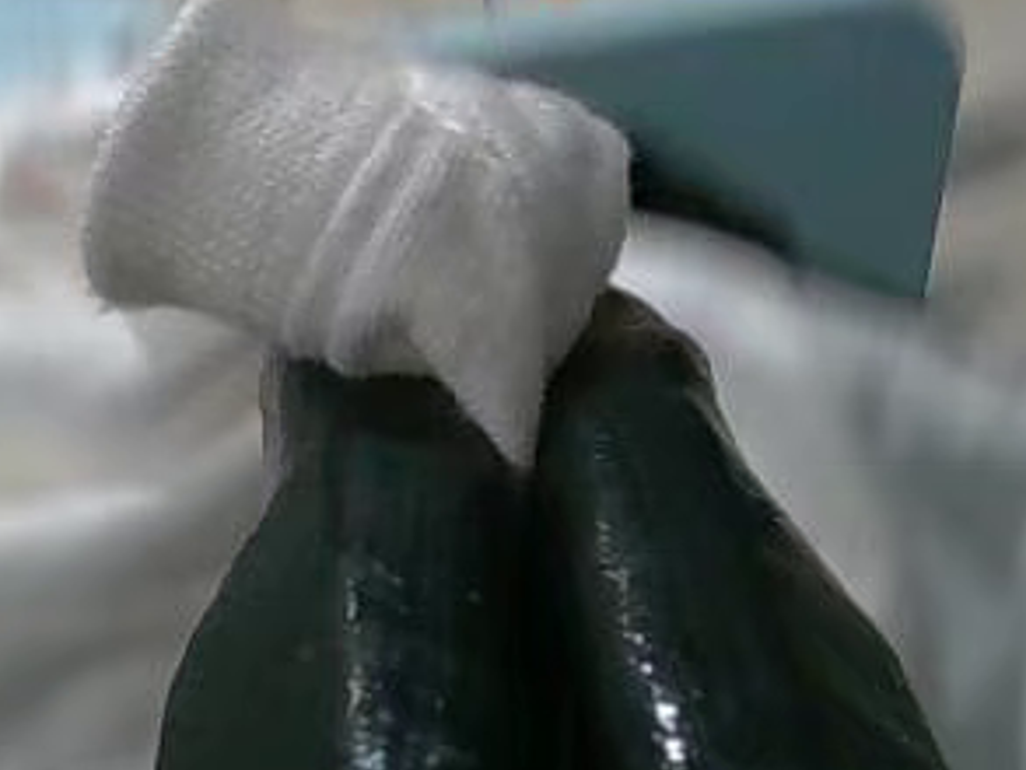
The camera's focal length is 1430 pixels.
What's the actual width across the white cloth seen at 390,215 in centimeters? 1.8
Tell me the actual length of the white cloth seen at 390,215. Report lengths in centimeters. 2.8
